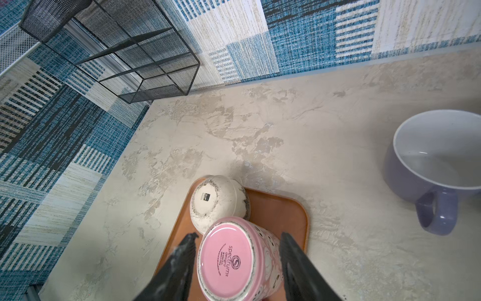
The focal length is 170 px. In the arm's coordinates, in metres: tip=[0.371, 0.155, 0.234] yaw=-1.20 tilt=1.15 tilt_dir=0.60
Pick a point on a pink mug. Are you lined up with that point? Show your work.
Pink mug: pixel (239, 269)
Spot straight below the gripper: (300, 265)
Offset right in the image ≈ -0.044 m
Offset up in the image ≈ -0.006 m
Image right, in the arm's axes = (cos(yaw), sin(yaw)) = (cos(-1.20), sin(-1.20)) = (0.362, -0.932)
Image up, in the arm's axes = (-sin(yaw), cos(yaw)) = (0.932, 0.362)
Move = offset right × image right + offset up × image up = -0.044 × (0.362, -0.932) + (-0.006) × (0.932, 0.362) = (-0.022, 0.039) m
Target = tip + move = (0.371, 0.155) + (-0.022, 0.039) = (0.349, 0.194) m
Distance to move = √((-0.022)² + 0.039²) = 0.045 m
Lined up (within 0.02 m)? 0.045 ≥ 0.02, so no
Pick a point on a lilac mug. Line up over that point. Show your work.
Lilac mug: pixel (431, 170)
Spot straight below the gripper: (300, 265)
Offset right in the image ≈ 0.200 m
Offset up in the image ≈ 0.098 m
Image right, in the arm's axes = (cos(yaw), sin(yaw)) = (cos(-1.20), sin(-1.20)) = (0.362, -0.932)
Image up, in the arm's axes = (-sin(yaw), cos(yaw)) = (0.932, 0.362)
Move = offset right × image right + offset up × image up = 0.200 × (0.362, -0.932) + 0.098 × (0.932, 0.362) = (0.164, -0.151) m
Target = tip + move = (0.371, 0.155) + (0.164, -0.151) = (0.535, 0.004) m
Distance to move = √(0.164² + (-0.151)²) = 0.223 m
Lined up already (within 0.02 m)? 0.223 ≥ 0.02, so no
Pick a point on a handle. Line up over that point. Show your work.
Handle: pixel (438, 222)
Spot straight below the gripper: (300, 265)
Offset right in the image ≈ 0.150 m
Offset up in the image ≈ 0.027 m
Image right, in the arm's axes = (cos(yaw), sin(yaw)) = (cos(-1.20), sin(-1.20)) = (0.362, -0.932)
Image up, in the arm's axes = (-sin(yaw), cos(yaw)) = (0.932, 0.362)
Move = offset right × image right + offset up × image up = 0.150 × (0.362, -0.932) + 0.027 × (0.932, 0.362) = (0.079, -0.130) m
Target = tip + move = (0.371, 0.155) + (0.079, -0.130) = (0.450, 0.025) m
Distance to move = √(0.079² + (-0.130)²) = 0.152 m
Lined up already (within 0.02 m)? 0.152 ≥ 0.02, so no
